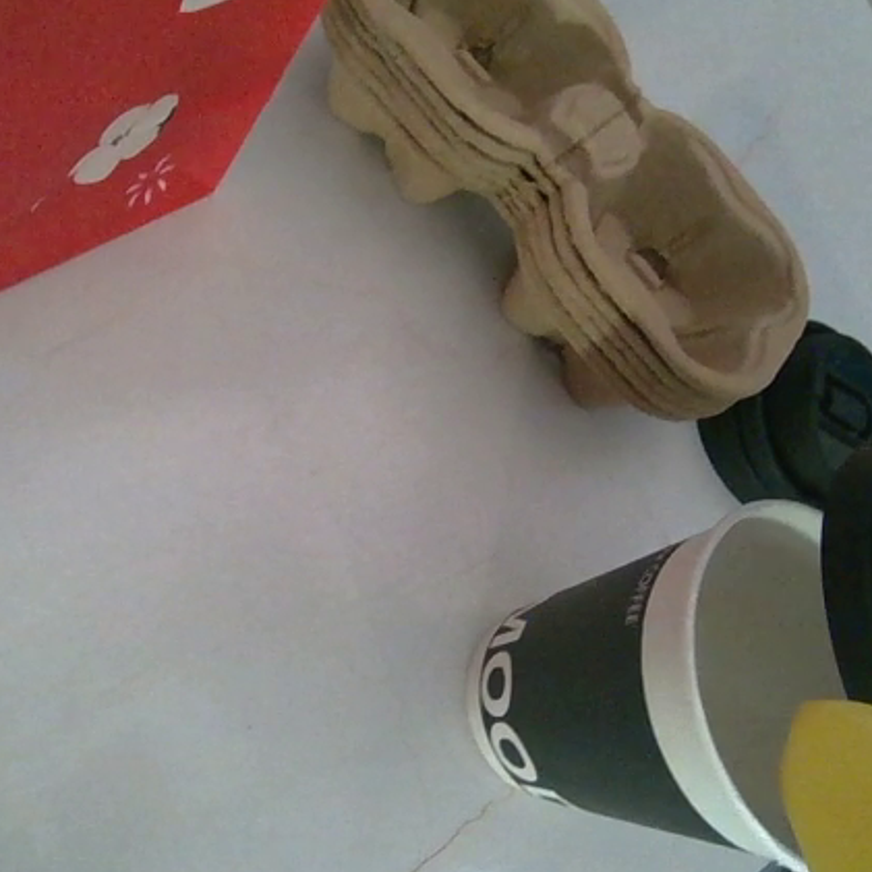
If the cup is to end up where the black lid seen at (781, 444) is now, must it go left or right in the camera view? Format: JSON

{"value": "right"}

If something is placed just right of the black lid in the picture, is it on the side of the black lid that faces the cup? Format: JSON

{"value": "no"}

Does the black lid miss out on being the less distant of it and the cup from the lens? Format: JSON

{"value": "yes"}

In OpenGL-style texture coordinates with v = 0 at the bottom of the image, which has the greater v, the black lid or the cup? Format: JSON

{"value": "the black lid"}

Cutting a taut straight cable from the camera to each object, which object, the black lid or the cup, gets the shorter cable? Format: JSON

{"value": "the cup"}

